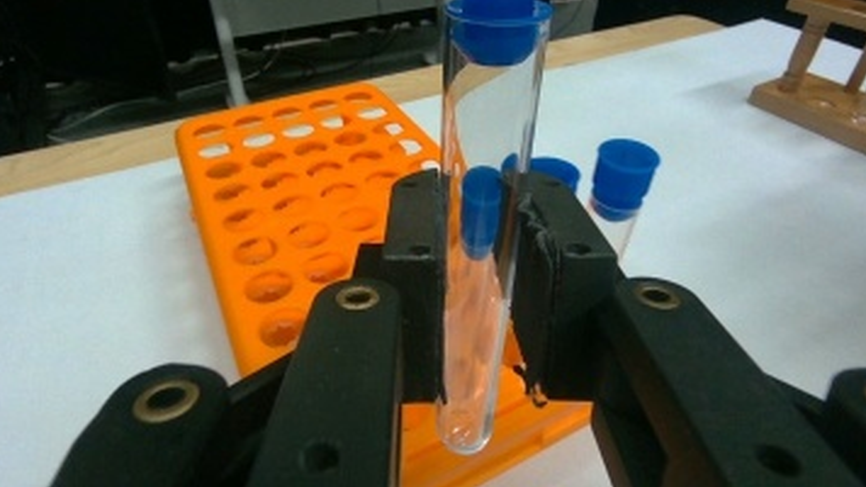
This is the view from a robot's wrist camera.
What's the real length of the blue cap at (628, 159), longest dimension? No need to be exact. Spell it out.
Two centimetres.
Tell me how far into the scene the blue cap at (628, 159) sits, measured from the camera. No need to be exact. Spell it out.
Fourteen centimetres.
